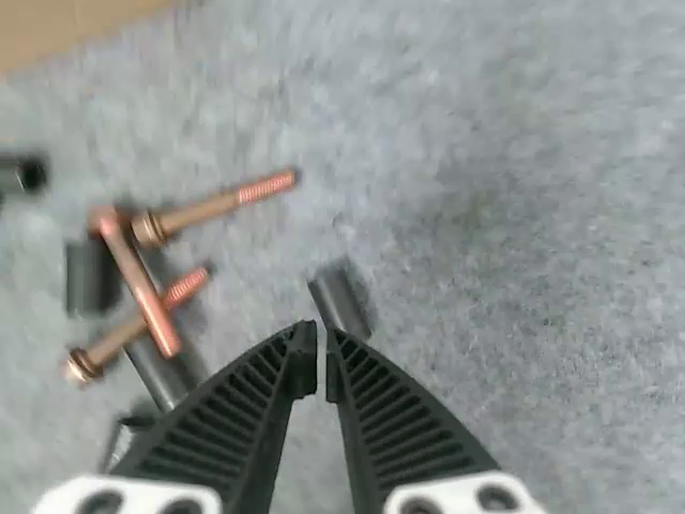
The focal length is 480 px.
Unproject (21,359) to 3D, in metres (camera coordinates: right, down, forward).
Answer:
(-0.152, 0.047, 0.222)

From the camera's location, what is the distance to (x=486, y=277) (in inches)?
9.02

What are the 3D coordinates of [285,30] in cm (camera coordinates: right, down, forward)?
(-3.3, -11.2, 23.9)

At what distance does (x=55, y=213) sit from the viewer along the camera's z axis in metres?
0.228

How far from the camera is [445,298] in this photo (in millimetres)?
228

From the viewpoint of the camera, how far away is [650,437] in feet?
0.741

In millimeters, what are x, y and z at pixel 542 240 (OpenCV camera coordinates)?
(91, -8, 231)

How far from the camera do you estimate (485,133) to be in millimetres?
235

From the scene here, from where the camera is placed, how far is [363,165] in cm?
23.2

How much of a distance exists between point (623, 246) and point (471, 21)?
132 mm

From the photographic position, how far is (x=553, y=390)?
0.226m

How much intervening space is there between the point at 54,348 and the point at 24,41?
0.444 feet

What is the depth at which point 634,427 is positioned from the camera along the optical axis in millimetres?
226

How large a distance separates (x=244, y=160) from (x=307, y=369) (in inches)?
5.54

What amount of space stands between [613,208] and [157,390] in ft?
0.738

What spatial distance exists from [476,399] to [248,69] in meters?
0.192

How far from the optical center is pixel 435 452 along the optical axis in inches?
3.39

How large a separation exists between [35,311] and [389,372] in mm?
192
